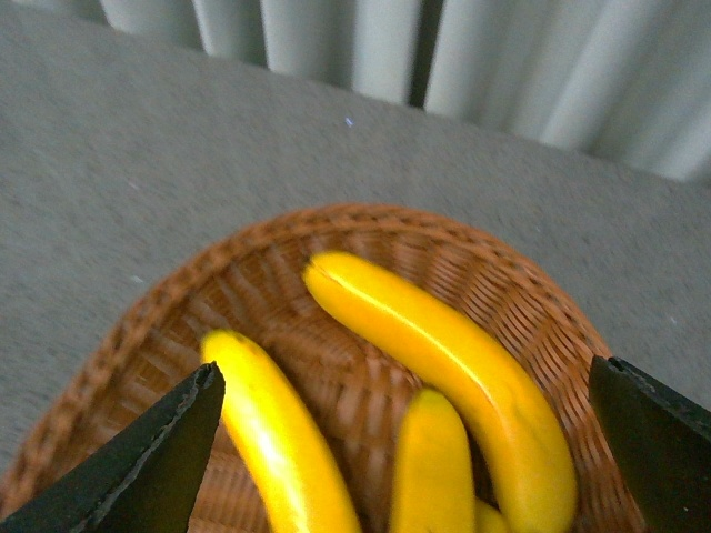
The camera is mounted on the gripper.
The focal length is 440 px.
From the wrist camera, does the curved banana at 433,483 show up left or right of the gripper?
Right, no doubt.

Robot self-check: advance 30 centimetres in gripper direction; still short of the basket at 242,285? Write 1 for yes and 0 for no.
0

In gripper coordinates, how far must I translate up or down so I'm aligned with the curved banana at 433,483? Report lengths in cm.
Go 10.5 centimetres down.

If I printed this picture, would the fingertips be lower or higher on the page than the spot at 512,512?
In the picture, the fingertips appear higher than the spot at 512,512.

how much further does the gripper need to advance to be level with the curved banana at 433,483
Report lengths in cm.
Roughly 4.4 centimetres.

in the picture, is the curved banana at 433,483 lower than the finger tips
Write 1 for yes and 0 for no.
1.

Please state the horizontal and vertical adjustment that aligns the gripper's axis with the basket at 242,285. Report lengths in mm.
Shift 73 millimetres left and 64 millimetres down.

